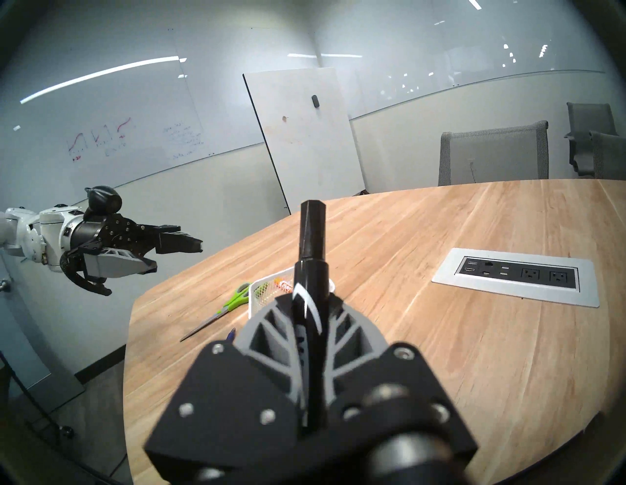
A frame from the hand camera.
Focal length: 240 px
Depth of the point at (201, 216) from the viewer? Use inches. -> 79.3
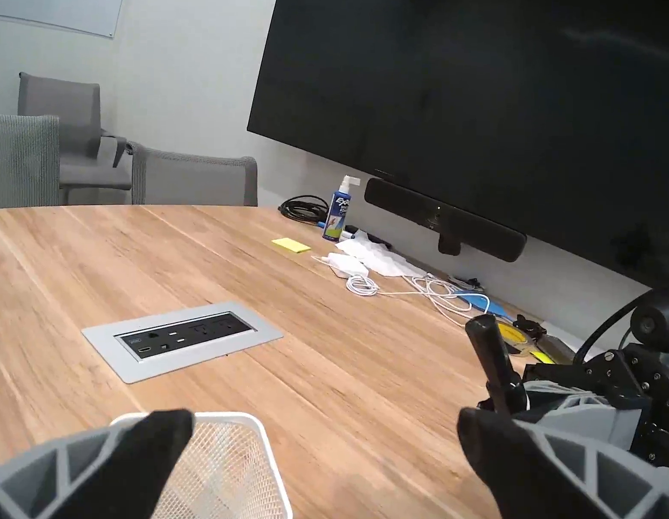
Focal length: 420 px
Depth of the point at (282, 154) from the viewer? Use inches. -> 61.8
